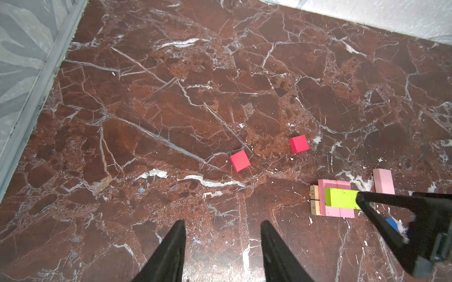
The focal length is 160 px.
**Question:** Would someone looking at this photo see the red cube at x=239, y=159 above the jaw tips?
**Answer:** yes

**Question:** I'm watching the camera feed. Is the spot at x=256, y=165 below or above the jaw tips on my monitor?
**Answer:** above

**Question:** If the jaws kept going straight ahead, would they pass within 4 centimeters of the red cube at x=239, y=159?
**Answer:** no

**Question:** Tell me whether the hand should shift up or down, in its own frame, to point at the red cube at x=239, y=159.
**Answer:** down

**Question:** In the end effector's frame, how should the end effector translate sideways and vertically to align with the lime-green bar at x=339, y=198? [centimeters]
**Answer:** right 20.4, down 12.2

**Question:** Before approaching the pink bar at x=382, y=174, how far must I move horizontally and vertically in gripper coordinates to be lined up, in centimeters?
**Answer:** right 33.8, down 12.4

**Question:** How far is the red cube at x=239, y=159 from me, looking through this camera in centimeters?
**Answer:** 30.1

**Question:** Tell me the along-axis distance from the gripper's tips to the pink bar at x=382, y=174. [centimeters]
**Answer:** 20.6

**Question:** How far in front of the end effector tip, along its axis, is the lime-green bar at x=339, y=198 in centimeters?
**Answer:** 14.2

